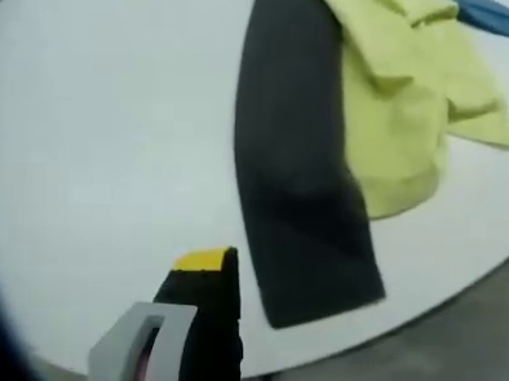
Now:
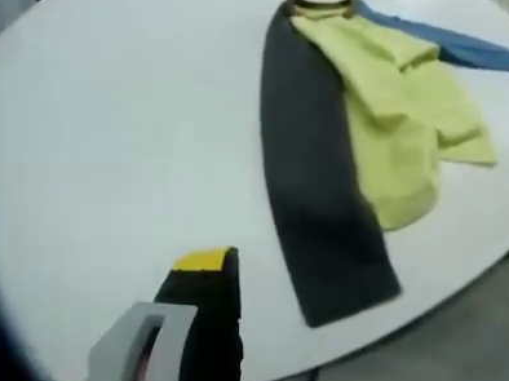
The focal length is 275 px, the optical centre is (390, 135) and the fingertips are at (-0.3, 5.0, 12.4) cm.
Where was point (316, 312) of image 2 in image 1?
[281, 312]
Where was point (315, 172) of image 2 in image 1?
[294, 139]
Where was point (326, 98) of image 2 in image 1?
[319, 50]
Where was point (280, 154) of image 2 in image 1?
[257, 114]
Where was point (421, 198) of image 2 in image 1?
[422, 180]
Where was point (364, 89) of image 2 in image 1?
[366, 43]
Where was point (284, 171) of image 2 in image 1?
[259, 135]
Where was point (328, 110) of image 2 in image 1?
[321, 63]
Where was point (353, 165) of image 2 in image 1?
[341, 131]
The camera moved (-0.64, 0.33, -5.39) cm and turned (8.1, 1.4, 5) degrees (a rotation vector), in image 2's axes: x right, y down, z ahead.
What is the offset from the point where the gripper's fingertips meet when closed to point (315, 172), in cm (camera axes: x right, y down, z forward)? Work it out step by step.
Match in image 1: (294, 139)
Lens distortion: small
Without the rotation = (294, 139) rotated by (-8.1, -1.4, -5) degrees = (287, 187)
Disparity in x = 287 - 315 = -28 px
Pixels from centre = 287 - 390 = -103 px
Depth = (focal length × move right - pixels from centre × move ahead) / disparity = (275 × (-0.64) - (-103) × (-5.39)) / (-28) = (-176 - 555.17) / (-28) = -731.17 / (-28) = 26.1 cm
Right of the camera ≈ -7.3 cm
Down from the camera ≈ 3.7 cm
Offset = (right, down, depth) - fingertips = (-7.3, 3.7, 26.1) - (-0.3, 5.0, 12.4) = (-7.0, -1.3, 13.7) cm
Between the fingers? no
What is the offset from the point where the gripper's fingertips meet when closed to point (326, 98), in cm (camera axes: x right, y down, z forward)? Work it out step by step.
Match in image 1: (319, 50)
Lens distortion: too large to triangulate
Estimated depth ≈ 31.3 cm
Right of the camera ≈ -7.5 cm
Down from the camera ≈ -4.2 cm
Offset = (right, down, depth) - fingertips = (-7.5, -4.2, 31.3) - (-0.3, 5.0, 12.4) = (-7.2, -9.2, 18.9) cm
Between the fingers? no
